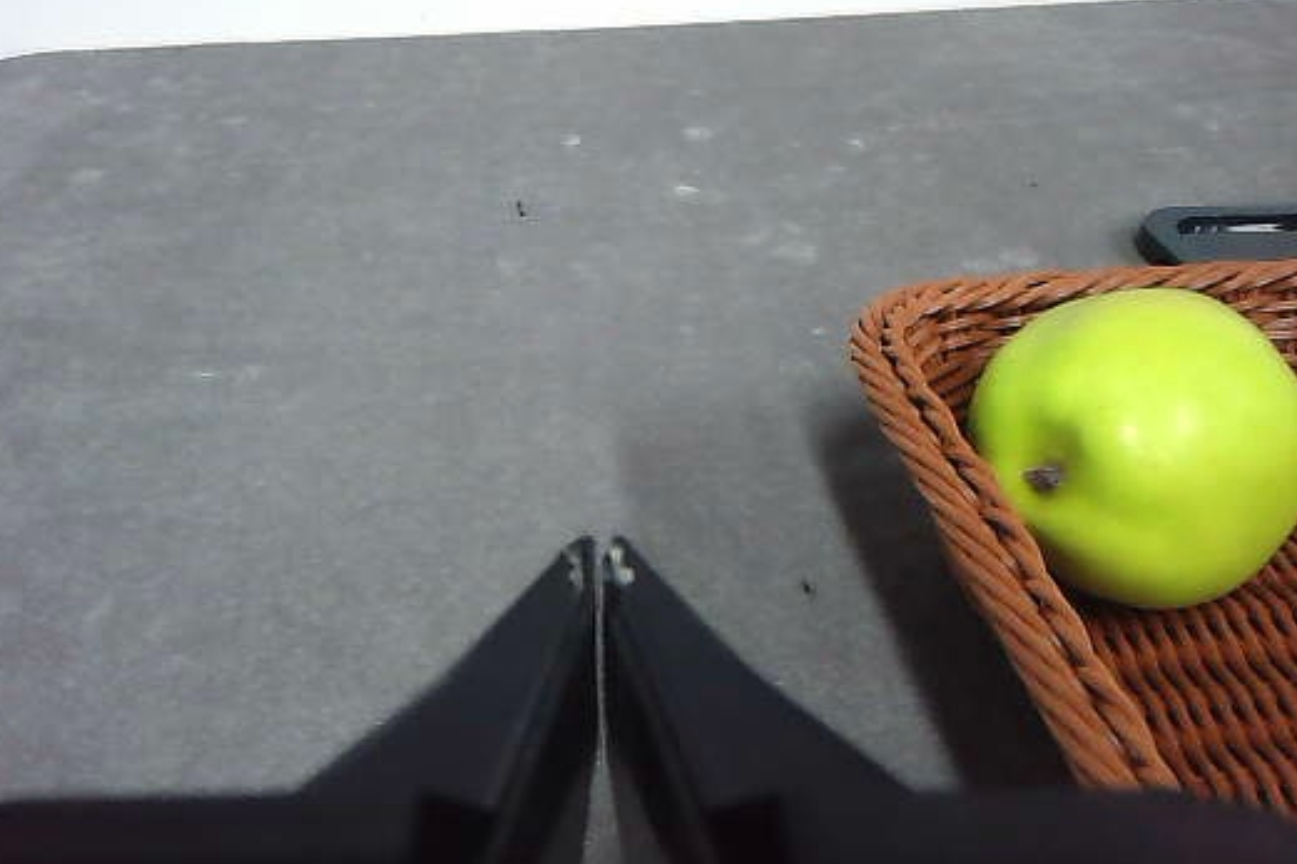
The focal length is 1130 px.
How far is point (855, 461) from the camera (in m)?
0.352
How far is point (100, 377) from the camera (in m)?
0.404
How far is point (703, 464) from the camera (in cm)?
35.2
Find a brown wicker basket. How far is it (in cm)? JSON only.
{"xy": [1240, 695], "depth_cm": 25.5}
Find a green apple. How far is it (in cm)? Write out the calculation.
Location: (1141, 422)
Endpoints: (1068, 302), (1241, 582)
Span in the image = sqrt((1241 - 1068)^2 + (582 - 302)^2) = 329 px
Physical span ≈ 7.2 cm
Depth = focal length * physical span / span in the image = 1130 * 7.2 / 329 = 24.7 cm
